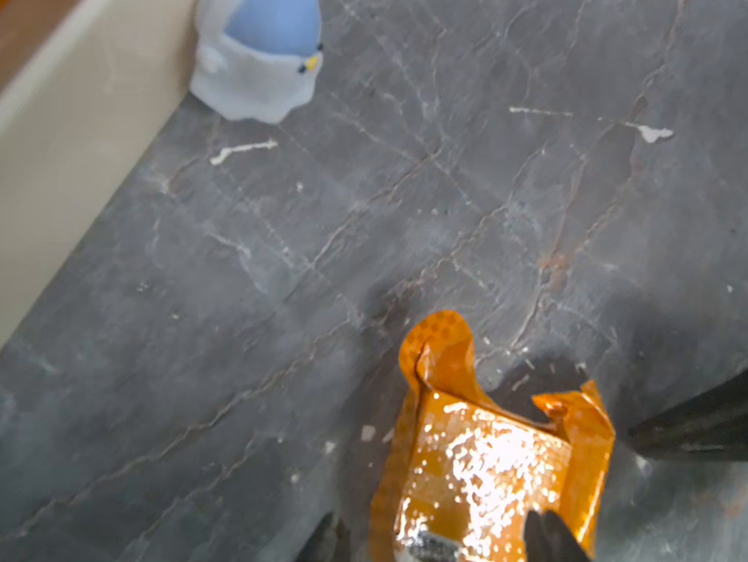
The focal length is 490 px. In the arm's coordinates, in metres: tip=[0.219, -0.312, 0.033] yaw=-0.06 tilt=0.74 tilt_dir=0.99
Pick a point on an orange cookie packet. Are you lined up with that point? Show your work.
Orange cookie packet: pixel (477, 466)
Spot straight below the gripper: (419, 516)
Gap right in the image ≈ 0.013 m
Gap up in the image ≈ 0.009 m
Image right, in the arm's axes = (cos(yaw), sin(yaw)) = (cos(-0.06), sin(-0.06)) = (0.998, -0.060)
Image up, in the arm's axes = (-sin(yaw), cos(yaw)) = (0.060, 0.998)
Move = gap right × image right + gap up × image up = 0.013 × (0.998, -0.060) + 0.009 × (0.060, 0.998) = (0.014, 0.008) m
New position = tip + move = (0.219, -0.312) + (0.014, 0.008) = (0.233, -0.304) m
Distance to move = √(0.014² + 0.008²) = 0.016 m
Lined up (within 0.02 m)? 0.016 < 0.02, so yes
